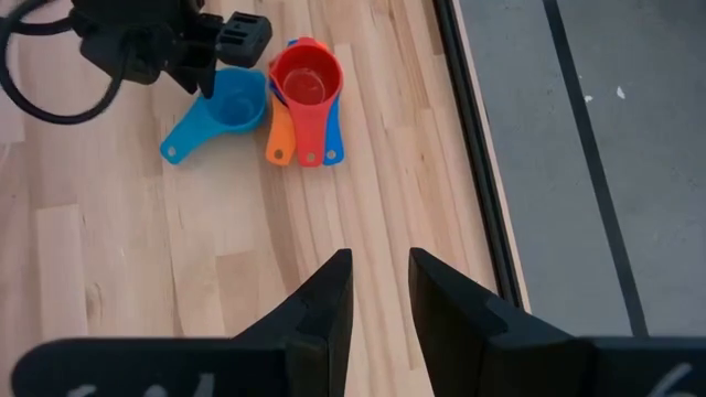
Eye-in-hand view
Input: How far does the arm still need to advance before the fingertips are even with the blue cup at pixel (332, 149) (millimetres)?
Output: 308 millimetres.
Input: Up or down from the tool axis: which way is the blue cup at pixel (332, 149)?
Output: Down.
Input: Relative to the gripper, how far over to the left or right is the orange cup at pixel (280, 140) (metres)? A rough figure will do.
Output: Left 0.09 metres.
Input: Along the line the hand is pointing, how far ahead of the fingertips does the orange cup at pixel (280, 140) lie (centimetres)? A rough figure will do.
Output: 30 centimetres.
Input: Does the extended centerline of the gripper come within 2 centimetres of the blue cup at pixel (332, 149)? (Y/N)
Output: N.
